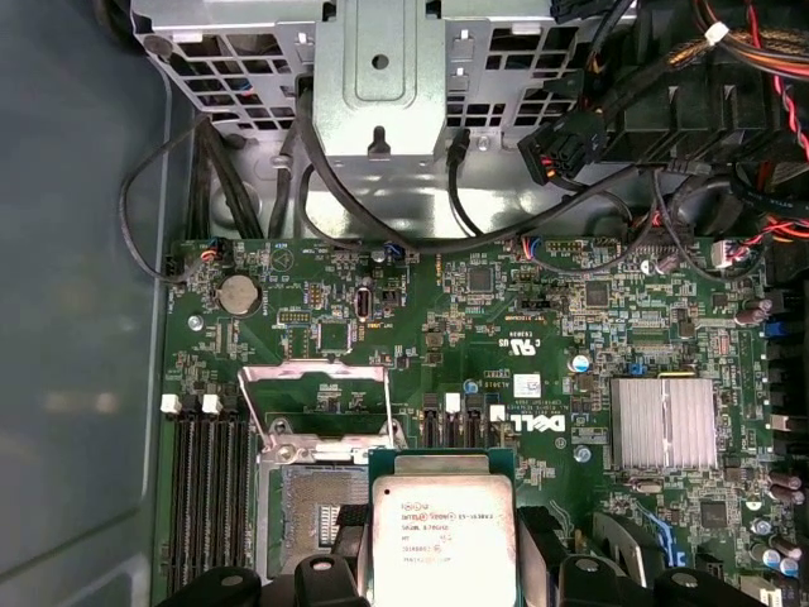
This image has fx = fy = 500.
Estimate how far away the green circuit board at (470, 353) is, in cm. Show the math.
Actual size ~ 29.9 cm
Edges: (192, 278), (771, 435)
Size in the image = sqrt((771 - 192)**2 + (435 - 278)**2) = 600 px
Distance = focal length * actual size / size in the image = 500 * 29.9 / 600 = 24.9 cm
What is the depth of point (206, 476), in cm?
24.7
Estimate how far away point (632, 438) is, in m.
0.236
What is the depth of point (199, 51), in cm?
20.5
